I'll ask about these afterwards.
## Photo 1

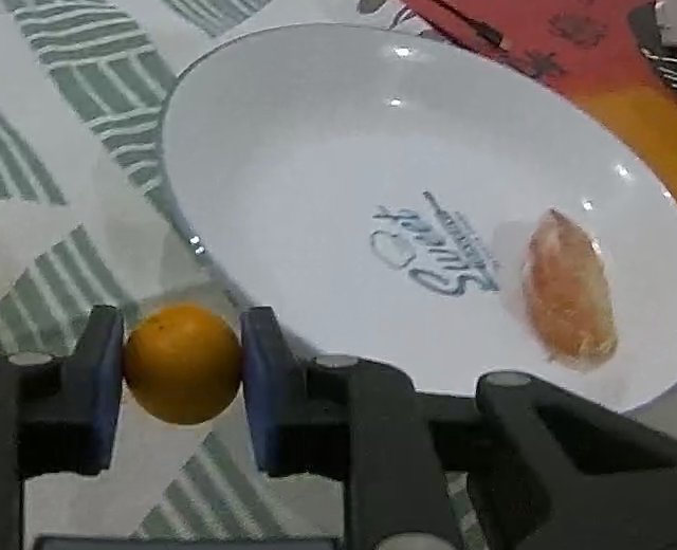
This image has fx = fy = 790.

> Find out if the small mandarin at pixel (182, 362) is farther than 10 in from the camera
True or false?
False.
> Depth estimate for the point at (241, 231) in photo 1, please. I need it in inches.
9.6
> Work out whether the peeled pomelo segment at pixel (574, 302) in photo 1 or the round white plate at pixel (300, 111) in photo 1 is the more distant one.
round white plate
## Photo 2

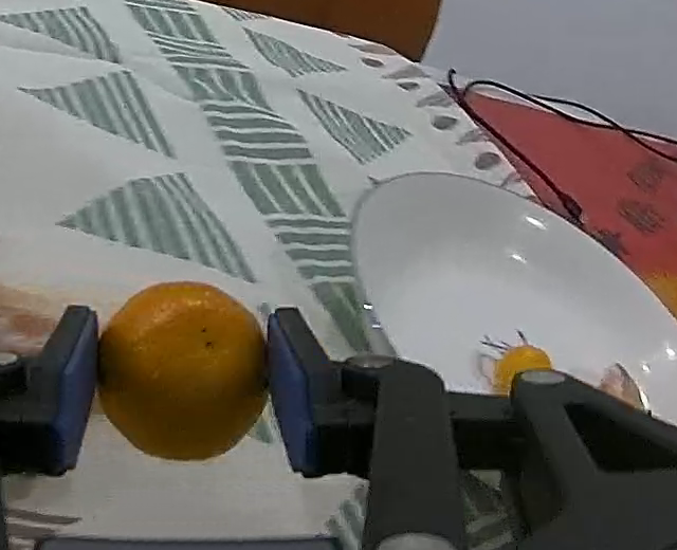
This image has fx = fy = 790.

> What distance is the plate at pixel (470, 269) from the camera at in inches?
14.8
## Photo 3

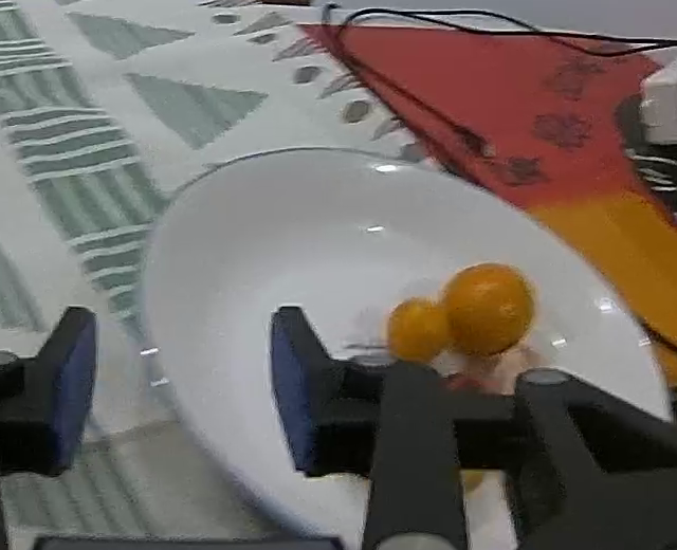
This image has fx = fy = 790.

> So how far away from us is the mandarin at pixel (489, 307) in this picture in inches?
11.6
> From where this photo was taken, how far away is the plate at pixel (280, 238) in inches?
12.1
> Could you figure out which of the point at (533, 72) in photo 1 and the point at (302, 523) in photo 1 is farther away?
point at (533, 72) in photo 1
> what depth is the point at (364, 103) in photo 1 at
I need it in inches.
12.4
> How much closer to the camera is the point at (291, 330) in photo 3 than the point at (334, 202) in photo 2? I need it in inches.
9.9
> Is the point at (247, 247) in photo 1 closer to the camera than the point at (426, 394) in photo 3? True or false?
False.
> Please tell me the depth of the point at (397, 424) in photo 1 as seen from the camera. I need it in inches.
3.6
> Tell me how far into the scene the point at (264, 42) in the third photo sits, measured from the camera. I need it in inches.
18.0
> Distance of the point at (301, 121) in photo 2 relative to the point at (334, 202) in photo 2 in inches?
2.7
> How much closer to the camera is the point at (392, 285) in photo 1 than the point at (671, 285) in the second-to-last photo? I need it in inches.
10.4
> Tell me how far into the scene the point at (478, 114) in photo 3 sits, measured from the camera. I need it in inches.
20.1
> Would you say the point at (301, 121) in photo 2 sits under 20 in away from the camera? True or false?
True.
